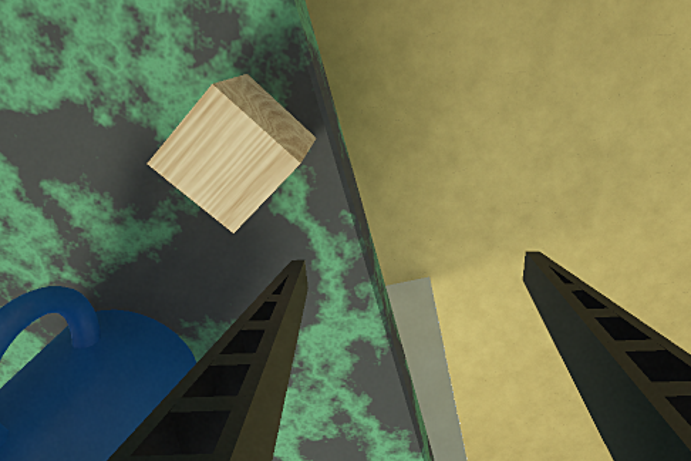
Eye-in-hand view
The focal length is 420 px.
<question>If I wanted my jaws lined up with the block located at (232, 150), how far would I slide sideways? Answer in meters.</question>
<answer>0.057 m left, more or less.</answer>
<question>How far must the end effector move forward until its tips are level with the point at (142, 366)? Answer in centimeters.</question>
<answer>2.1 cm in the pointing direction.</answer>
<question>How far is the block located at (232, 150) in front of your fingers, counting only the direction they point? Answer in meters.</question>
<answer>0.012 m from the fingertips.</answer>
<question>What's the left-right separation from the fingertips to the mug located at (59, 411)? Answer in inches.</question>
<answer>Roughly 4.8 in left for the mug located at (59, 411).</answer>
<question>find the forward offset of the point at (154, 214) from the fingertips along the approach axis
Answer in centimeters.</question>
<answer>About 4.6 cm, forward only.</answer>
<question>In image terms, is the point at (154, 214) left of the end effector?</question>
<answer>yes</answer>
